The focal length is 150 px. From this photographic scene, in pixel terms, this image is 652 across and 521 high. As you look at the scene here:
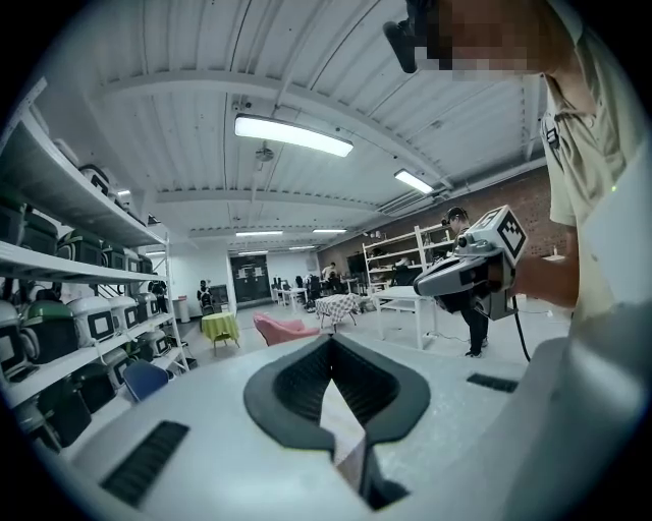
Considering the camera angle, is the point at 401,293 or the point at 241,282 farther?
the point at 241,282

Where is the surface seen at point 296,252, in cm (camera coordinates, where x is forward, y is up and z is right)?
(549.0, 21.5, -112.0)

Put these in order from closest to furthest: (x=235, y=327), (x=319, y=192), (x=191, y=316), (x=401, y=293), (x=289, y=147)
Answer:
(x=289, y=147), (x=401, y=293), (x=235, y=327), (x=319, y=192), (x=191, y=316)

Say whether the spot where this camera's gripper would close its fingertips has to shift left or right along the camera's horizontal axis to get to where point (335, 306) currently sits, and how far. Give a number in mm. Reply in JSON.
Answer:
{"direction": "right", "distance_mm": 145}

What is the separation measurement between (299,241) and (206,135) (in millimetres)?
4079

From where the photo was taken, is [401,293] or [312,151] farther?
[401,293]

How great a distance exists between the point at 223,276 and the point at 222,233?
1570 mm

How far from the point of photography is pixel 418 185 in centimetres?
245.2

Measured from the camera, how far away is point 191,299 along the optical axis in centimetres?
390.6

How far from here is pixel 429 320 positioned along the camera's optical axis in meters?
2.601

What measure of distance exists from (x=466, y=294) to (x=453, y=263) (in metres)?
0.056

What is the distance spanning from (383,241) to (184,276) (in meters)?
6.450

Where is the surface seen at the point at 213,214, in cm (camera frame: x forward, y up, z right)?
(298.8, 102.7, -262.8)

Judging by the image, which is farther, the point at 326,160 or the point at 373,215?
the point at 373,215

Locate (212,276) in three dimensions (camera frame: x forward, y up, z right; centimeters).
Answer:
(438.2, -58.1, -381.9)

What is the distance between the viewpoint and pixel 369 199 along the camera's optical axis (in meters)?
3.804

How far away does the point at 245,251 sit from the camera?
4.787 metres

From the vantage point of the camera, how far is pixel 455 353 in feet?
4.590

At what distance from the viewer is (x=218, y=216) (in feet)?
10.339

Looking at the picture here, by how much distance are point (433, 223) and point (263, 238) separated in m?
5.075

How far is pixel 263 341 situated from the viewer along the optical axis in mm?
2867

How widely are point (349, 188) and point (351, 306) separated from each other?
2.530 metres

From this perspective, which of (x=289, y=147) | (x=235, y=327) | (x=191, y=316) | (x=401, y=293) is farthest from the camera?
(x=191, y=316)

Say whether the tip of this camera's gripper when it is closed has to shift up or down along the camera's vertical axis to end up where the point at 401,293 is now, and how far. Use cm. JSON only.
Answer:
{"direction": "down", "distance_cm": 46.0}

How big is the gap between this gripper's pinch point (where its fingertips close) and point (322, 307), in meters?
3.214

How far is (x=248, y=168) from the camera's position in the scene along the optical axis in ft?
6.424

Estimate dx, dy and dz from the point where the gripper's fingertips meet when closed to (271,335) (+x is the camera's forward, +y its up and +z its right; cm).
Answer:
(145.8, -80.9, -64.2)
